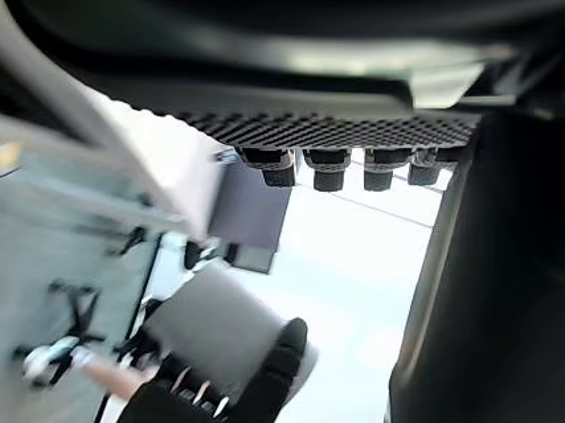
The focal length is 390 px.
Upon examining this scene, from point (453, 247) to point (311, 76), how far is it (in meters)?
0.030

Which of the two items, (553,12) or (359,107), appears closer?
(553,12)

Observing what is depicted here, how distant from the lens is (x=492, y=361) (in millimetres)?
45

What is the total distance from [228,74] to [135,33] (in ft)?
0.036

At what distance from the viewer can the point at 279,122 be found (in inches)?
2.81

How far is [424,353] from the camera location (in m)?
0.055

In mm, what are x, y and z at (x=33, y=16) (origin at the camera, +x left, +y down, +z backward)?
(29, -23, -55)

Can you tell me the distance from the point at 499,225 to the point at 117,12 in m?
0.051

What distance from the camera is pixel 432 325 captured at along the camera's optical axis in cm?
5.5

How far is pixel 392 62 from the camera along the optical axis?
0.047 meters

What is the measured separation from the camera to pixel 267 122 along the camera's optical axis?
7.1 cm

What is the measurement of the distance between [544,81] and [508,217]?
0.016 metres

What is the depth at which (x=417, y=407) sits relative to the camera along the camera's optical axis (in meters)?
0.055

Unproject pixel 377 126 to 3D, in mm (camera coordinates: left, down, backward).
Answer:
(-17, -15, -70)

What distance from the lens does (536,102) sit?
1.73 inches

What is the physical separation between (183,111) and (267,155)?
55mm

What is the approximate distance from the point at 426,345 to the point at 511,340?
0.014m

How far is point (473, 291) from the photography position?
48mm

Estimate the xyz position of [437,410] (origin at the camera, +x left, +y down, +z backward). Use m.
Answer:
(-0.022, 0.029, -0.052)
